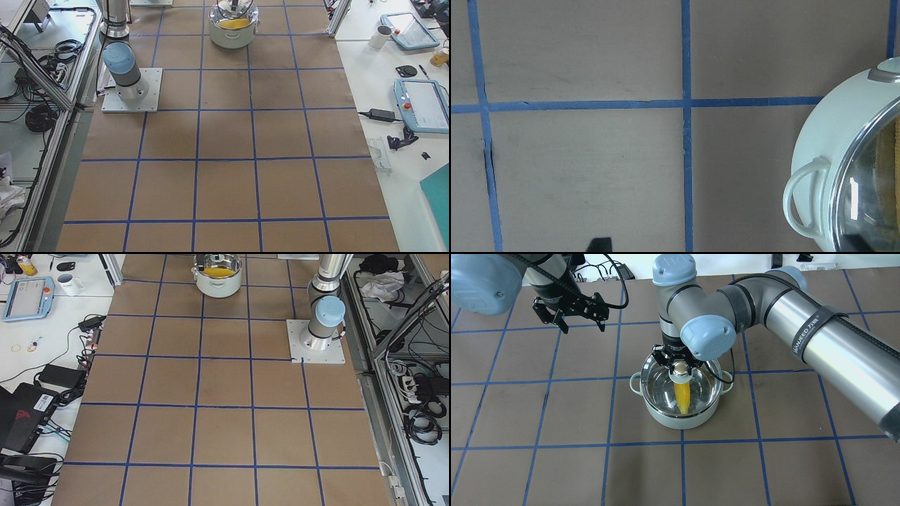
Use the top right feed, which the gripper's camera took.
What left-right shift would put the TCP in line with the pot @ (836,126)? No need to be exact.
120mm to the right.

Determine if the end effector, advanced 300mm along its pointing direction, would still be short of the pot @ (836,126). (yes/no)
No.

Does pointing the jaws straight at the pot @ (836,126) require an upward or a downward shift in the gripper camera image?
Up.

